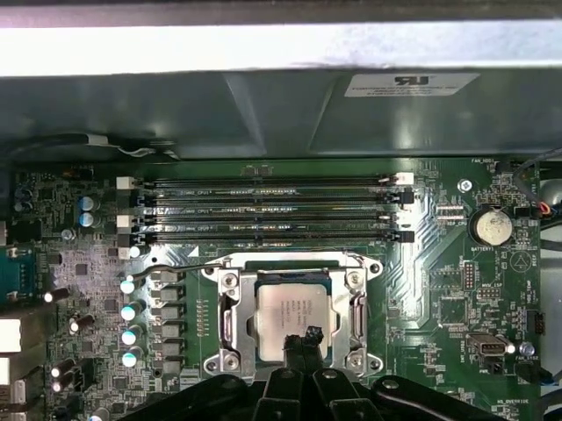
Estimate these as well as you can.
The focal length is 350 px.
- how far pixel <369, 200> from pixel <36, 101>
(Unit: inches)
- 6.2 inches.
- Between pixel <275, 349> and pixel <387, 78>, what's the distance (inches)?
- 6.1 inches.
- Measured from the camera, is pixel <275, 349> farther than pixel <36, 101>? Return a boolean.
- True
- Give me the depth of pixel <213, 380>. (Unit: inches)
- 4.1 inches.
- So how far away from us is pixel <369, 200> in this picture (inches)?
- 7.8 inches.
